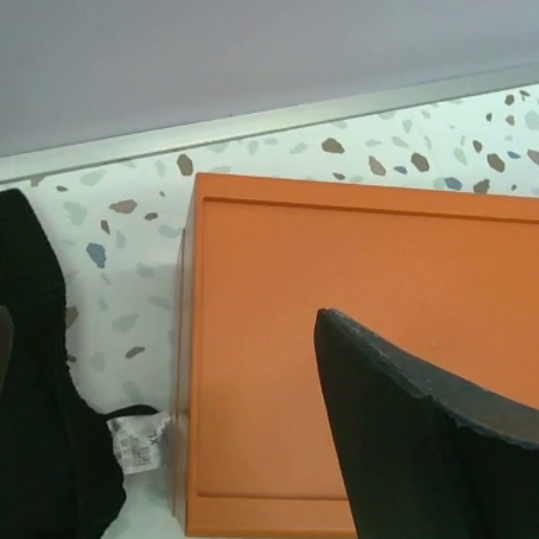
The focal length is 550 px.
<question>Question for the scene: gripper goes 0.05 meters ahead in its facing direction — is the orange box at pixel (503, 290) still beyond it?</question>
<answer>Yes.</answer>
<question>Should the hand be moved left or right to match up with the orange box? Tell me briefly.</question>
<answer>Confirmed: right.</answer>
